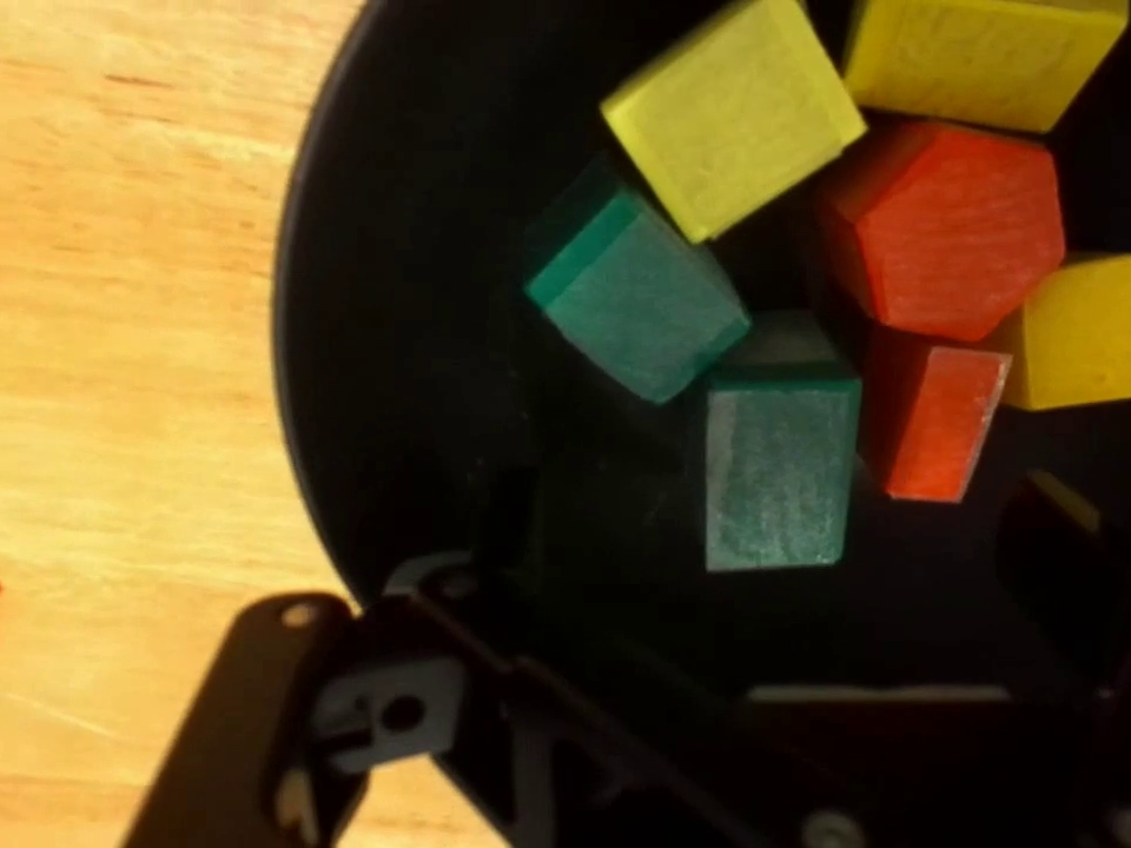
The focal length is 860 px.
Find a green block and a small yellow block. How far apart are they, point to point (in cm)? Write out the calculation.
Green block: pixel (780, 476), depth ≈ 15.6 cm
Small yellow block: pixel (1078, 331), depth ≈ 15.9 cm
Difference across the image ≈ 6.1 cm
Depth difference = 15.9 - 15.6 = 0.3 cm
Total distance = sqrt(difference across the image^2 + depth difference^2) = sqrt(6.1^2 + 0.3^2) = 6.1 cm
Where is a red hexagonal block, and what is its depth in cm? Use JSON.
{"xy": [957, 229], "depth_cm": 14.6}
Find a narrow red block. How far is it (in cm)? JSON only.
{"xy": [944, 425], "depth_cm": 16.0}
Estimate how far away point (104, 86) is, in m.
0.162
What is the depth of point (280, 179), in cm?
17.1
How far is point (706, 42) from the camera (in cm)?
13.1
